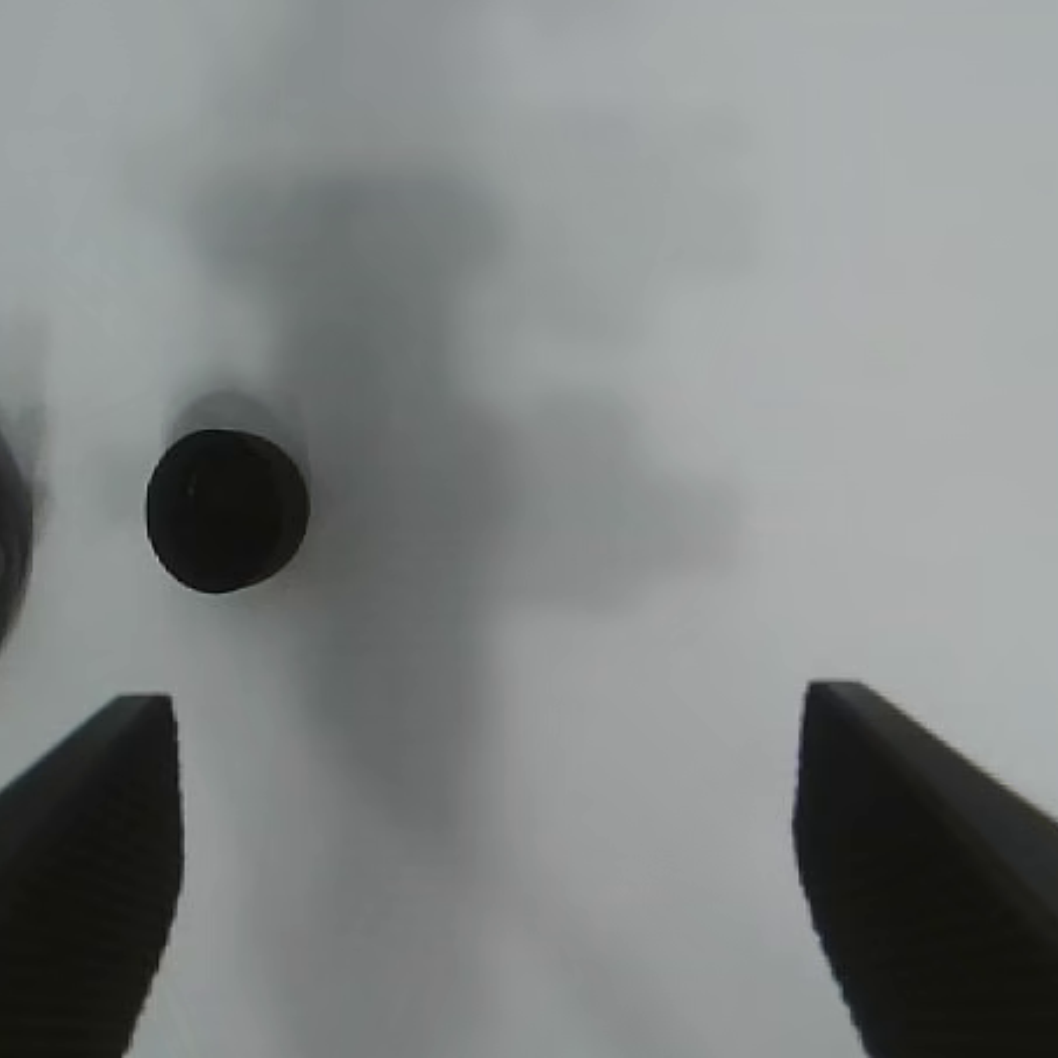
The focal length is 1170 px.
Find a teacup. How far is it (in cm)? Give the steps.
Location: (227, 510)
Edge pixels: (145, 511), (309, 511)
Size in the image = 309 - 145 = 164 px
Actual size: about 4.7 cm
Distance = focal length * actual size / size in the image = 1170 * 4.7 / 164 = 33.5 cm
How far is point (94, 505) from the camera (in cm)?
37.5
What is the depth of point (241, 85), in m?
0.356
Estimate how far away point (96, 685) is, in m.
0.376
